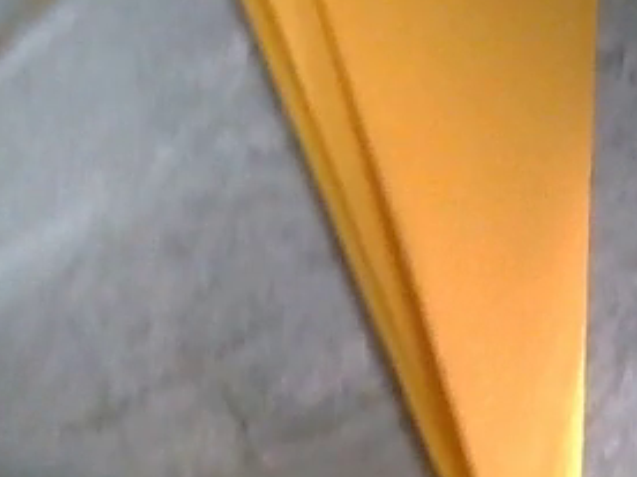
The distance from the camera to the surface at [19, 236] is 6.9 cm.
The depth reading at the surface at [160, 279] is 7.3 cm.
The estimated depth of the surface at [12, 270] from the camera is 6.9 cm.
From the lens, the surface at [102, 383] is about 7.2 cm away.
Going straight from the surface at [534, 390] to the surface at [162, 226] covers 4.0 cm.
